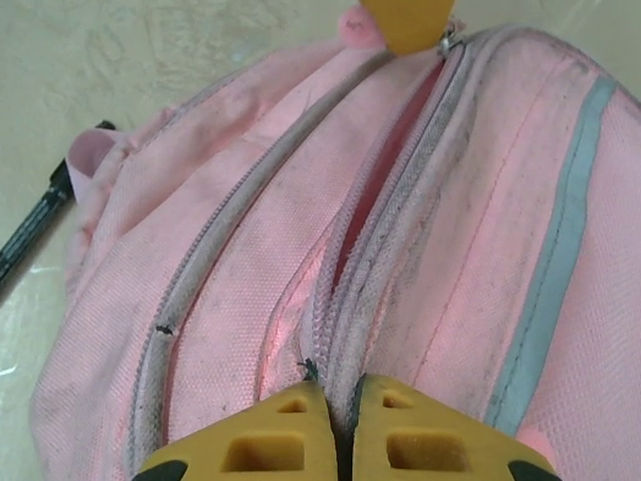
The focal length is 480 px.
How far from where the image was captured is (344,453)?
0.238ft

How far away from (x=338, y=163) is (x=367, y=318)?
0.198 ft

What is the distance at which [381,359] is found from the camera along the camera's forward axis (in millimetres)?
101

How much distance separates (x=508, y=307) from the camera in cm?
13.1

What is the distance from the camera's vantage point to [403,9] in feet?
0.474

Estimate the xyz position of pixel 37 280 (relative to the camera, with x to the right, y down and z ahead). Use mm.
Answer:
(-130, 19, 227)

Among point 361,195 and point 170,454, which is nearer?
point 170,454

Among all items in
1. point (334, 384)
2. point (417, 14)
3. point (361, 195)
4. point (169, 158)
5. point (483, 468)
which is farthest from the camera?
point (169, 158)

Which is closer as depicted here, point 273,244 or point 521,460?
point 521,460

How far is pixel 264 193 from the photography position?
0.439 ft

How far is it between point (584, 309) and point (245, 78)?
5.99 inches

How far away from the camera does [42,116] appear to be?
0.867 ft

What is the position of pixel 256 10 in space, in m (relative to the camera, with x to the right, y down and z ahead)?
(-0.043, -0.156, 0.326)

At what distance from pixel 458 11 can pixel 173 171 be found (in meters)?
0.290

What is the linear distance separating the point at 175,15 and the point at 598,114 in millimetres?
259

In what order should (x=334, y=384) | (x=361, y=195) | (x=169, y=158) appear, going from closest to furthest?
(x=334, y=384)
(x=361, y=195)
(x=169, y=158)

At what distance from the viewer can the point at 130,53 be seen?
0.959ft

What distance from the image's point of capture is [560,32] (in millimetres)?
372

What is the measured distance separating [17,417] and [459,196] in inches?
7.71

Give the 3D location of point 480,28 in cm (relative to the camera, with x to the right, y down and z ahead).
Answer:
(12.2, -16.2, 35.7)

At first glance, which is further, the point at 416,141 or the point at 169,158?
the point at 169,158

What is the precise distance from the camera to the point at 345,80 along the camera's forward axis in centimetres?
17.2
